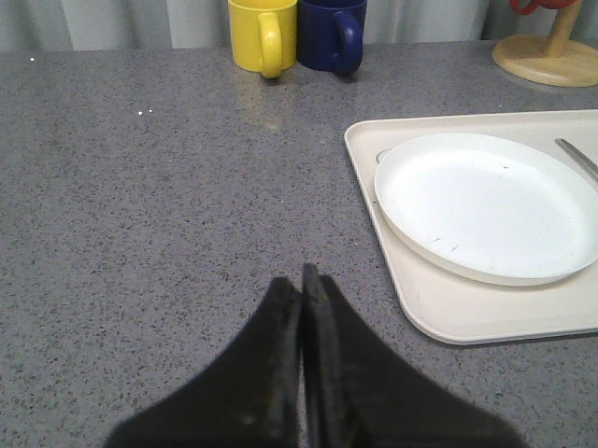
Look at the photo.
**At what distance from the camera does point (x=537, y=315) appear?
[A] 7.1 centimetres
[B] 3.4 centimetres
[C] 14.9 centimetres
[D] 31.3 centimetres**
[D] 31.3 centimetres

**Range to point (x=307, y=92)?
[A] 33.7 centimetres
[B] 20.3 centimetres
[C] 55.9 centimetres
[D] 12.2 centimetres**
[C] 55.9 centimetres

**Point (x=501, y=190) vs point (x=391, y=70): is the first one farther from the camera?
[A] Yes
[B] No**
[B] No

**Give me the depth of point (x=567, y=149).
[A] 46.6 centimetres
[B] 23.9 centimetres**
[A] 46.6 centimetres

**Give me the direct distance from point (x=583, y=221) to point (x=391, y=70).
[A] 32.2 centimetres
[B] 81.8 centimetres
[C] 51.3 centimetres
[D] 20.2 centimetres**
[A] 32.2 centimetres

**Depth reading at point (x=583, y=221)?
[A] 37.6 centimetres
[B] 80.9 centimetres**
[A] 37.6 centimetres

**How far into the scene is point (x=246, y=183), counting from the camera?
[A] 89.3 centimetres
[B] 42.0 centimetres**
[B] 42.0 centimetres

